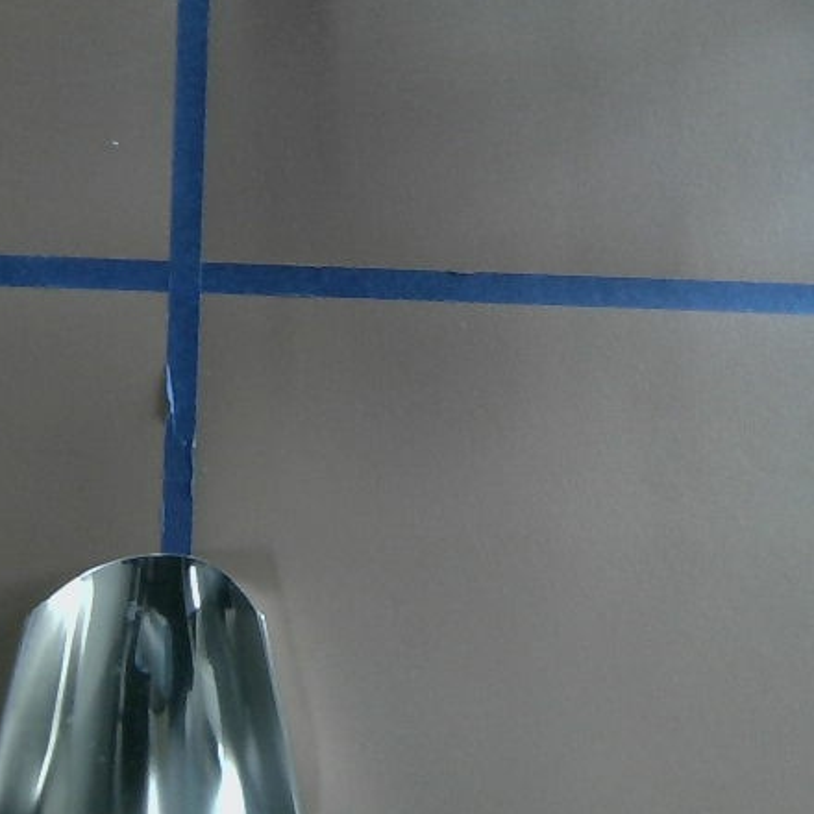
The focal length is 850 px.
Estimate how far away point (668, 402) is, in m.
0.285
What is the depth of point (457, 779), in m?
0.286
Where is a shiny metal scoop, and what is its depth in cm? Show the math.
Pixel: (139, 733)
Opposite edges: (8, 702), (274, 702)
Span in the image = 274 - 8 = 266 px
True span ≈ 7.9 cm
Distance = focal length · true span / span in the image = 850 · 7.9 / 266 = 25.2 cm
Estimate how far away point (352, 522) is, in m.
0.281
